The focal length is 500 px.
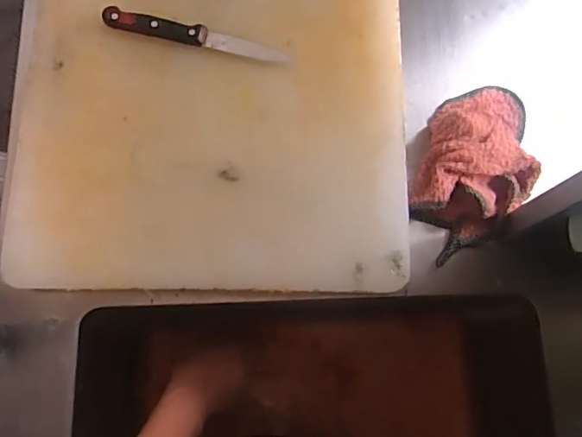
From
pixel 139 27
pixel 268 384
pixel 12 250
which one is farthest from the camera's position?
pixel 268 384

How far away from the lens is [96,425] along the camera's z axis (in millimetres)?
442

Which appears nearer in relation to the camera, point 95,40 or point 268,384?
point 95,40

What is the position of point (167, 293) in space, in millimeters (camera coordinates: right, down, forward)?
(-109, 66, 439)

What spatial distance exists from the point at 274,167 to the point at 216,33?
14.1 centimetres

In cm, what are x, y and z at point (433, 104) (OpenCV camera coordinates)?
(13.9, -11.1, 49.0)

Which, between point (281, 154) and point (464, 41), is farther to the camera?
point (464, 41)

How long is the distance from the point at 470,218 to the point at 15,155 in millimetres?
408

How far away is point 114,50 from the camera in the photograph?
1.535ft

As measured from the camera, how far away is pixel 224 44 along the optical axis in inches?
18.18

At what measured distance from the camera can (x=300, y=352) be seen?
1.963 ft

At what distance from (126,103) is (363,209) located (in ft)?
0.774

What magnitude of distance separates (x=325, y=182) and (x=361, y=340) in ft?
0.830

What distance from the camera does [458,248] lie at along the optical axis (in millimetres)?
450

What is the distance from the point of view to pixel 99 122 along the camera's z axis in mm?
453

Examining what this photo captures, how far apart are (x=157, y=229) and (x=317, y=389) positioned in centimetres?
30.1

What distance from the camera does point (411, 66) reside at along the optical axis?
1.622ft

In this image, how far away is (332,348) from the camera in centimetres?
60.3

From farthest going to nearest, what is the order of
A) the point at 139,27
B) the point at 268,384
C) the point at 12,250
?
the point at 268,384, the point at 139,27, the point at 12,250

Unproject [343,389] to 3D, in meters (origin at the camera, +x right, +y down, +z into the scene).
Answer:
(0.063, 0.206, 0.602)

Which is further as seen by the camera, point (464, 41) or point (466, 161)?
point (464, 41)

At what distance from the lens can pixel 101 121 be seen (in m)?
0.452

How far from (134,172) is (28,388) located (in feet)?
0.675
